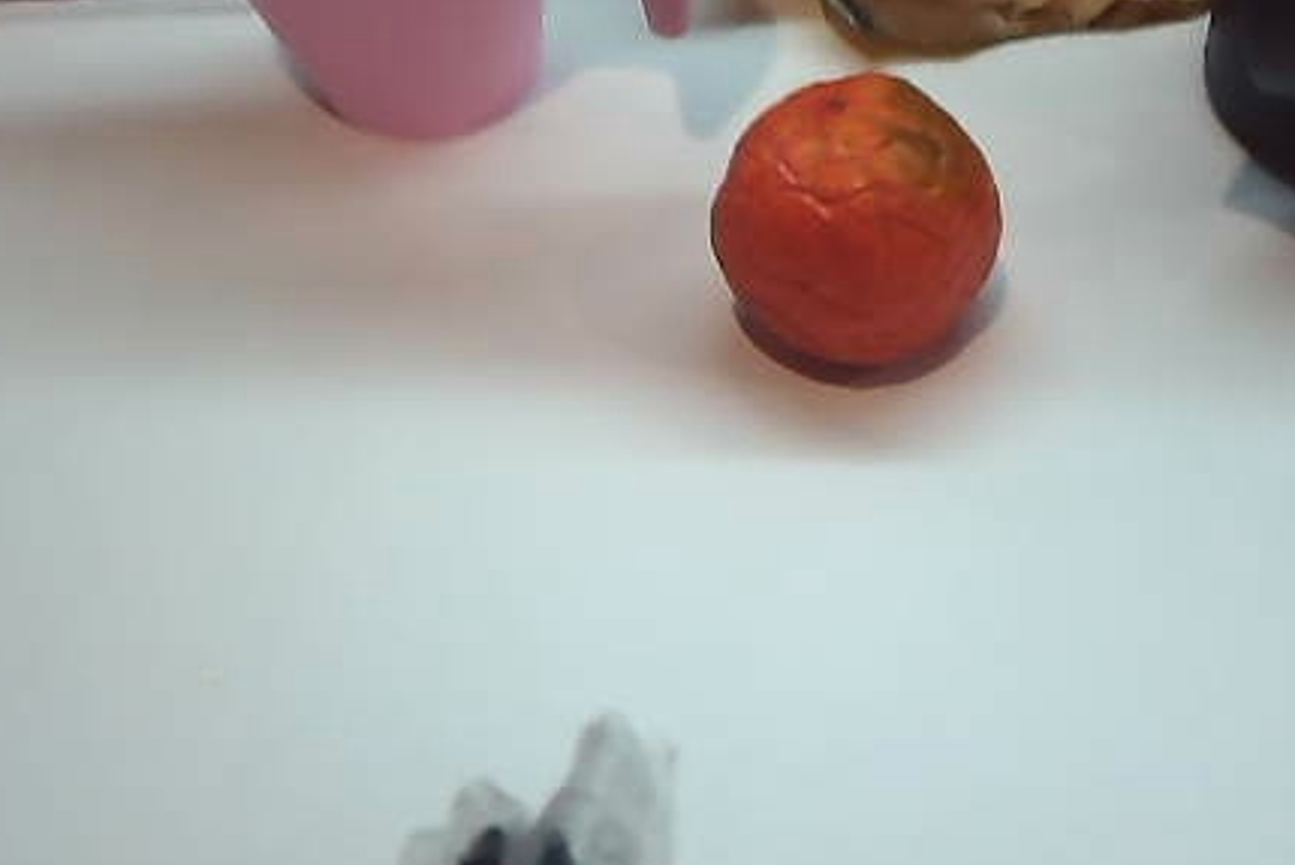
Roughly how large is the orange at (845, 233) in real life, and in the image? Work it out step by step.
True size ≈ 7.1 cm
Edge pixels: (773, 335), (936, 107)
Size in the image = √((936 - 773)² + (335 - 107)²) = 280 px
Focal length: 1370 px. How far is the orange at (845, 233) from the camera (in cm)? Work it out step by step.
Distance = focal length × true size / size in the image = 1370 × 7.1 / 280 = 34.7 cm
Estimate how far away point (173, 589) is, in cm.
36.0
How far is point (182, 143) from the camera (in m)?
0.499
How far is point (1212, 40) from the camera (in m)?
0.422
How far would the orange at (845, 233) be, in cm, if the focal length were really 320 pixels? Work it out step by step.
Distance = focal length × true size / size in the image = 320 × 7.1 / 280 = 8.1 cm
